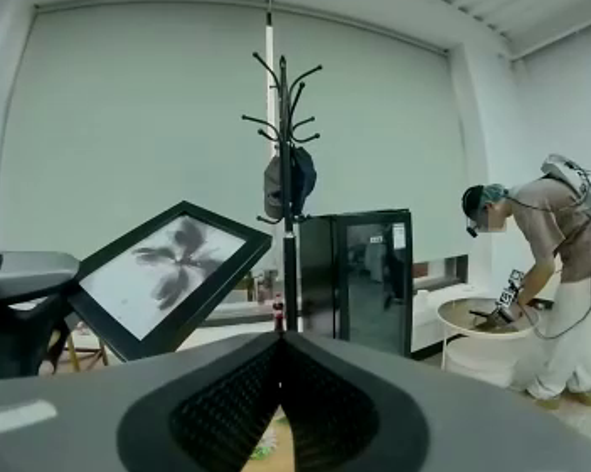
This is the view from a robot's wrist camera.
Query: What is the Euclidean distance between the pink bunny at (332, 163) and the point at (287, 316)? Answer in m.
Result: not in frame
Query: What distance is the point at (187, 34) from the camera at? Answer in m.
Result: about 1.24 m
